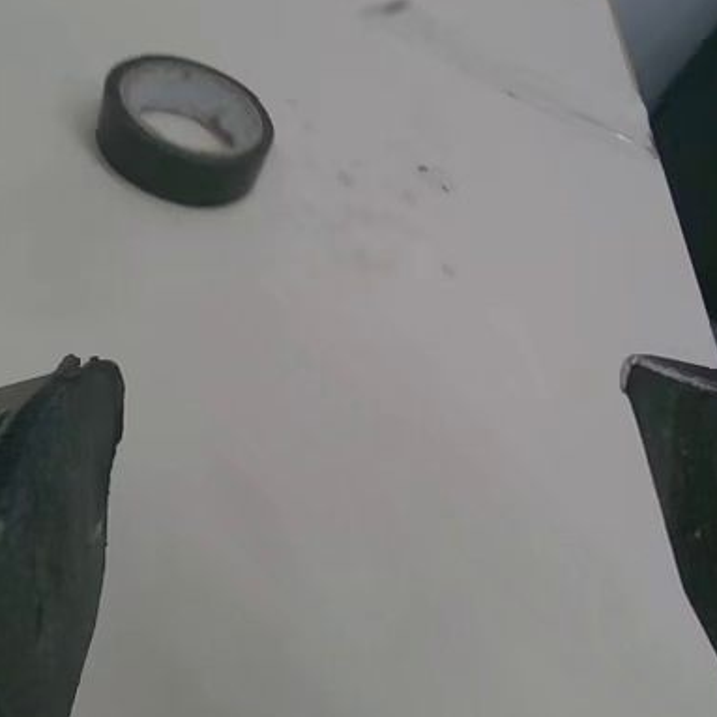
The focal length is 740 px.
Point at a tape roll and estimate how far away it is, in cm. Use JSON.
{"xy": [186, 103], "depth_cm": 24.2}
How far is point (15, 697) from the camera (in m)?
0.06
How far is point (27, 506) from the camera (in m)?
0.07
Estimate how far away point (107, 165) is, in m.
0.23
